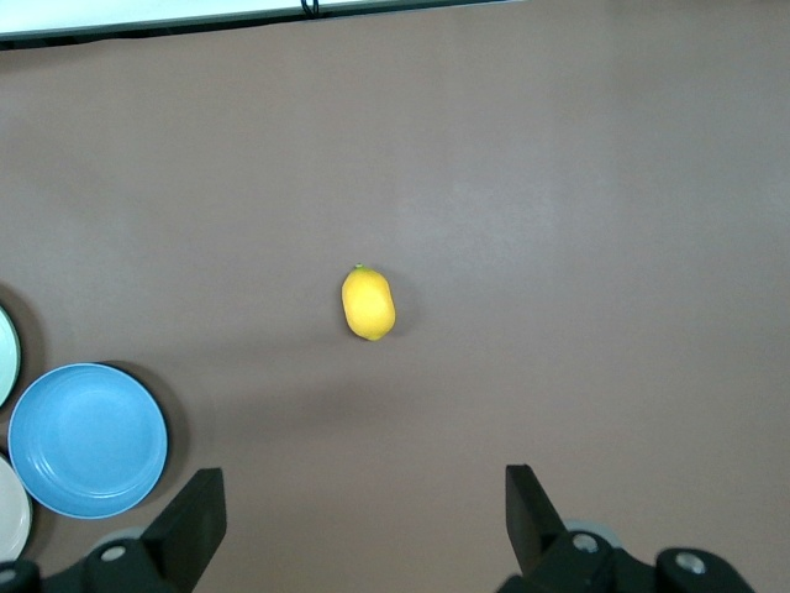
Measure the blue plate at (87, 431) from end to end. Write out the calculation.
Physical span ≈ 18.9 cm
Opposite edges: (9, 441), (166, 441)
Apparent span = 166 - 9 = 157 px
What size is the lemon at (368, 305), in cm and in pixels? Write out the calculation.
Physical span ≈ 8.9 cm
Opposite edges: (359, 264), (376, 339)
Apparent span = √((376 - 359)² + (339 - 264)²) = 77 px
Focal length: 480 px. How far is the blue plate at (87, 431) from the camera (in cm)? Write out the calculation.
Distance from the camera = focal length · physical span / apparent span = 480 · 18.9 / 157 = 57.8 cm
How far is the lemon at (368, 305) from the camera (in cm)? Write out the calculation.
Distance from the camera = focal length · physical span / apparent span = 480 · 8.9 / 77 = 55.5 cm
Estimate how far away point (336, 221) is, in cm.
60.0
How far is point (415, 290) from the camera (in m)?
0.603
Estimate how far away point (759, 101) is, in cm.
58.6
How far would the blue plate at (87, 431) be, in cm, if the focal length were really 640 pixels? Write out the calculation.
Distance from the camera = focal length · physical span / apparent span = 640 · 18.9 / 157 = 77.0 cm
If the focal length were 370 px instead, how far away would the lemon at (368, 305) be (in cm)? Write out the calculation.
Distance from the camera = focal length · physical span / apparent span = 370 · 8.9 / 77 = 42.8 cm
